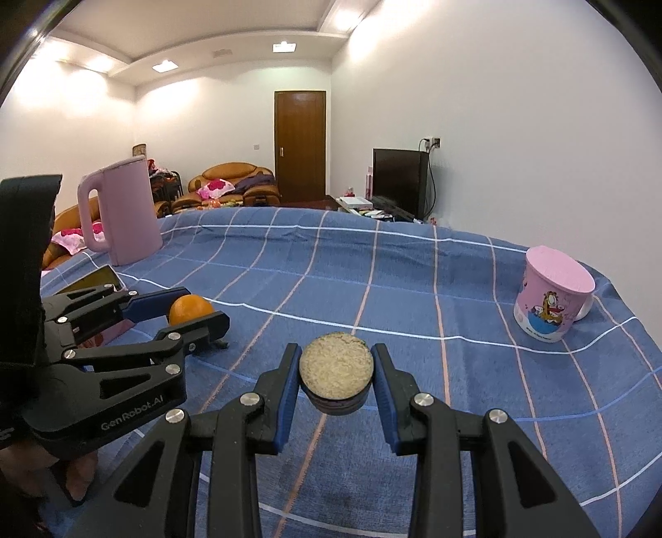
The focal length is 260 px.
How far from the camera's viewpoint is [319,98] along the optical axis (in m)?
3.530

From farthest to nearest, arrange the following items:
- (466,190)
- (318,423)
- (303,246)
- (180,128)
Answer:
(180,128) → (466,190) → (303,246) → (318,423)

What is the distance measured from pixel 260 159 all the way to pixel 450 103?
3.464m

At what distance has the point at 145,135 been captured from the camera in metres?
2.929

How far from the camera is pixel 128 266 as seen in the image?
1.267 feet

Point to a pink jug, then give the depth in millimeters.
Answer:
(122, 211), 359 millimeters

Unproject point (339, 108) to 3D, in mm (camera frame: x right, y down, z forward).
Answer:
(93, -2684, 3192)

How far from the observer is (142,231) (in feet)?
1.342

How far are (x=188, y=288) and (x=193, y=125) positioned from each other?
14.646ft

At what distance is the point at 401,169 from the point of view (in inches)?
62.74

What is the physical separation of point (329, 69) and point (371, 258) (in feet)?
15.521

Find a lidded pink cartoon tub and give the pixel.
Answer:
(552, 296)

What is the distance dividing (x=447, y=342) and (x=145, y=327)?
333 mm

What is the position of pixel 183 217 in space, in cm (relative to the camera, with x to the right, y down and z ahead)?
(-34.2, -15.4, 49.0)

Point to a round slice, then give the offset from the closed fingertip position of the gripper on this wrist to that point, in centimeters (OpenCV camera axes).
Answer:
[336,371], offset (0.0, 0.0, -2.5)

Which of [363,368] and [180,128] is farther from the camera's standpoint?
[180,128]

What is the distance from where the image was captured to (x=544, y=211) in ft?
2.411

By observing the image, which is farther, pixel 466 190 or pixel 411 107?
pixel 411 107

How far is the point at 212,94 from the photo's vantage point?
300.2 centimetres

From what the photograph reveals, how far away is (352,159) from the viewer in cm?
299.5
